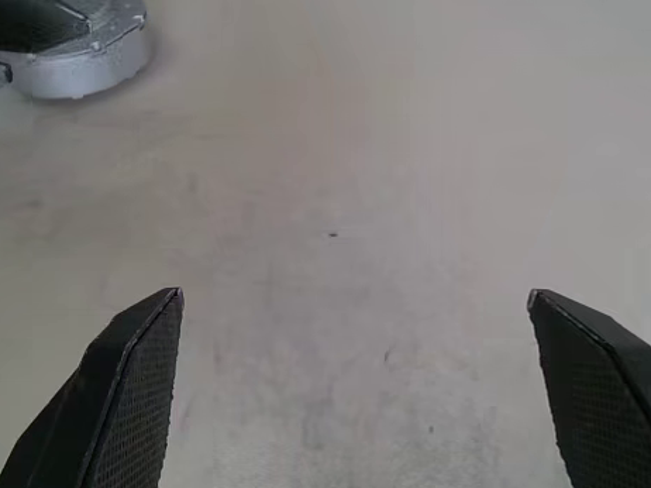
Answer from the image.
point (x=457, y=320) range from camera = 20.7 cm.
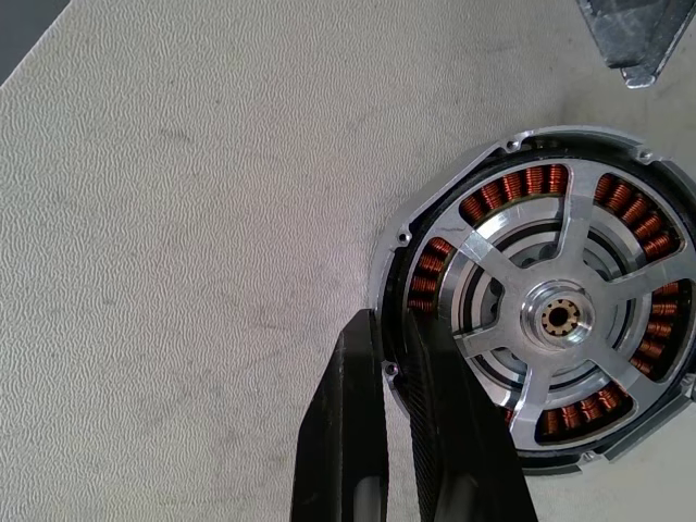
the motor housing at (x=544, y=326) range from camera = 9.4 cm.
